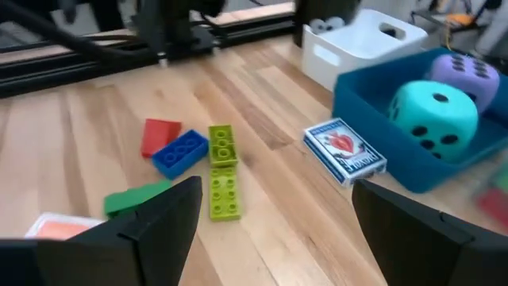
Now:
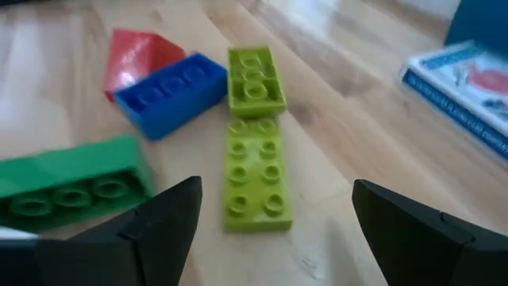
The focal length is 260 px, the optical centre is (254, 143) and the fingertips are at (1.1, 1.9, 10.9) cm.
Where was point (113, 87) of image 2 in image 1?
[149, 153]
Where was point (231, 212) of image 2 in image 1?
[214, 212]
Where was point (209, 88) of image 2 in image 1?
[199, 150]
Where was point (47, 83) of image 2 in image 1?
[100, 145]
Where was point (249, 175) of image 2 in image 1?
[221, 195]
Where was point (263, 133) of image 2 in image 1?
[227, 175]
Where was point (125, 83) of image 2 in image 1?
[155, 149]
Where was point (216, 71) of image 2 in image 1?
[202, 140]
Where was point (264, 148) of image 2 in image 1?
[228, 182]
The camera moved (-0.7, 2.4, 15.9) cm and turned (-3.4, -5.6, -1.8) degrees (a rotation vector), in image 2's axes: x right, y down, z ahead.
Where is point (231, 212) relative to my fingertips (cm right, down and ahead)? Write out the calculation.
Match in image 1: (214, 212)
Lens distortion: small, but there's too little parallax to triangulate reliably
Depth ~ 12.0 cm
Right of the camera = (x - centre x) * depth / focal length = (231 - 254) * 12.0 / 260 = -1.1 cm
Down from the camera = (y - centre y) * depth / focal length = (212 - 143) * 12.0 / 260 = 3.2 cm
Offset = (right, down, depth) - fingertips = (-1.1, 3.2, 12.0) - (1.1, 1.9, 10.9) = (-2.2, 1.3, 1.1) cm
Between the fingers? maybe
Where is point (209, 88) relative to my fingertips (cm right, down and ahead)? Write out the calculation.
Match in image 1: (199, 150)
Lens distortion: small
With the camera's turn undone = (199, 150) rotated by (3.4, 5.6, 1.8) degrees = (225, 133)
Disparity in y = 133 - 88 = 45 px
Pixels from centre = 133 - 143 = -10 px
Depth = (focal length * move down - pixels from centre * move ahead) / disparity = (260 * 2.4 - (-10) * 15.9) / 45 = (624 - (-159)) / 45 = 783 / 45 = 17.4 cm
Right of the camera = (x - centre x) * depth / focal length = (209 - 254) * 17.4 / 260 = -3.0 cm
Down from the camera = (y - centre y) * depth / focal length = (88 - 143) * 17.4 / 260 = -3.7 cm
Offset = (right, down, depth) - fingertips = (-3.0, -3.7, 17.4) - (1.1, 1.9, 10.9) = (-4.1, -5.6, 6.5) cm
Between the fingers? no
